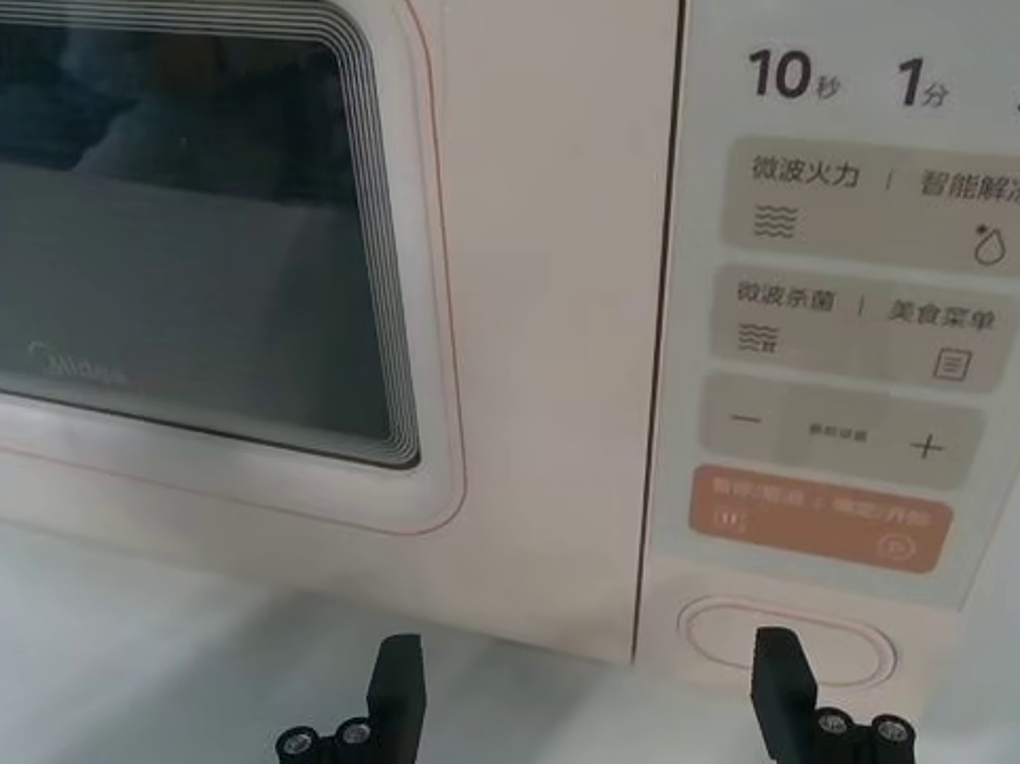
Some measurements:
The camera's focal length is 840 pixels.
A ruler laid along the button near 872,437 would read about 5.7 centimetres.
